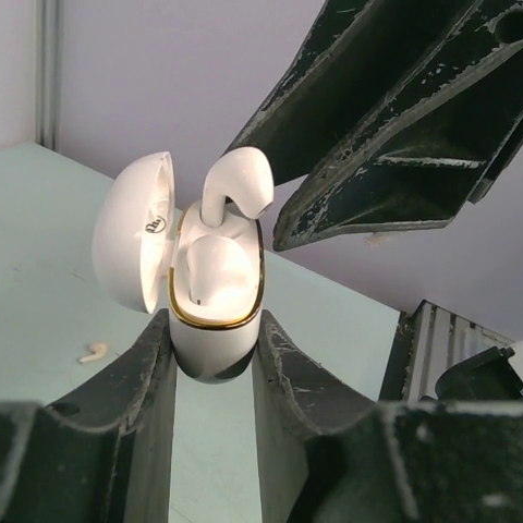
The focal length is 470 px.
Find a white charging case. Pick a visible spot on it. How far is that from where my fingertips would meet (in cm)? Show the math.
Where the fingertips would meet: at (218, 318), depth ≈ 14.9 cm
White charging case: at (147, 250), depth ≈ 10.2 cm
Forward = object depth - fingertip depth = 10.2 - 14.9 = -4.7 cm
Right of the fingertips ≈ -1.5 cm
Down from the fingertips ≈ -2.0 cm
Straight-line distance = √(forward² + right² + down²) = √((-4.7)² + (-1.5)² + (-2.0)²) = 5.3 cm
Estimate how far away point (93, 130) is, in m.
0.842
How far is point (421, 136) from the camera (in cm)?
13.9
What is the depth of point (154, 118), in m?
0.779
